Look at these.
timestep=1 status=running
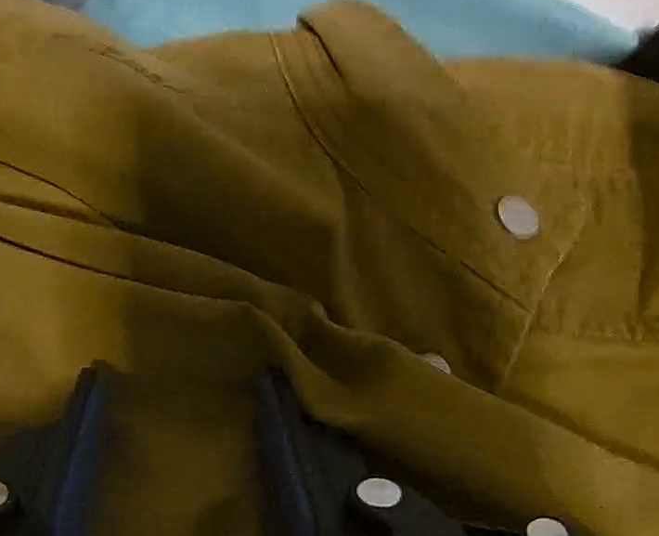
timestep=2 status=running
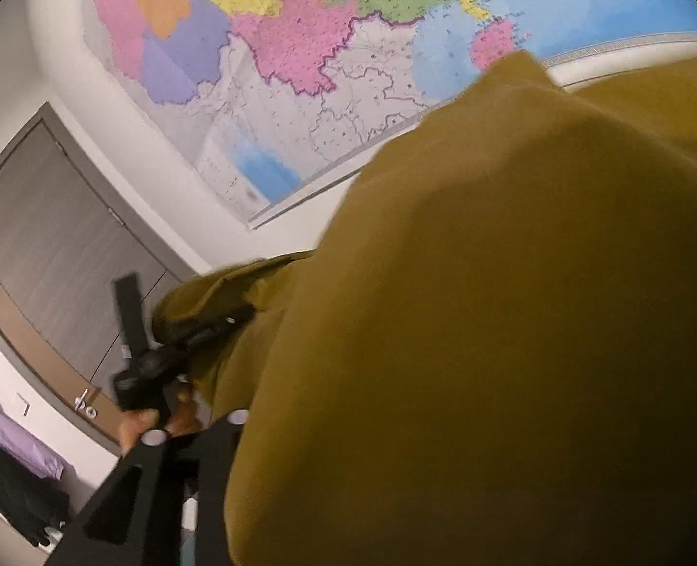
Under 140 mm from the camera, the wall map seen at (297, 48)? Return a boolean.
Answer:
false
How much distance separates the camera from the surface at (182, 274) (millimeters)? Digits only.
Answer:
1123
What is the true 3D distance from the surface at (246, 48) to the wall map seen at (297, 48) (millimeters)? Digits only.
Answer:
67
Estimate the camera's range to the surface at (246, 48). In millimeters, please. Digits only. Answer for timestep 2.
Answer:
217
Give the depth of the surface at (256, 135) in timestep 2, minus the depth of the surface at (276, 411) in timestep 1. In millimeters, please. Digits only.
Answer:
228
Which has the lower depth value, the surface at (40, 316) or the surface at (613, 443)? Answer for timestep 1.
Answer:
surface at (40, 316)
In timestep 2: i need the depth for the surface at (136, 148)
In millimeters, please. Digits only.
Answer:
582
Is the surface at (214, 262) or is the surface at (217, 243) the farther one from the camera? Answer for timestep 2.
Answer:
surface at (214, 262)
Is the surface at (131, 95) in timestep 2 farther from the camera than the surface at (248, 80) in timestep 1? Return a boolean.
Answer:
true
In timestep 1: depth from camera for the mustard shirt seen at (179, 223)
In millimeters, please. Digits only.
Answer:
128
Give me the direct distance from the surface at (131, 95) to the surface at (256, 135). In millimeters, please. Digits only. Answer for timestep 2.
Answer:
367
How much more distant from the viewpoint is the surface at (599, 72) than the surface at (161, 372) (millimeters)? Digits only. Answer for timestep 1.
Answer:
61
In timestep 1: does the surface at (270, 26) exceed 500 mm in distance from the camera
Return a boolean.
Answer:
false
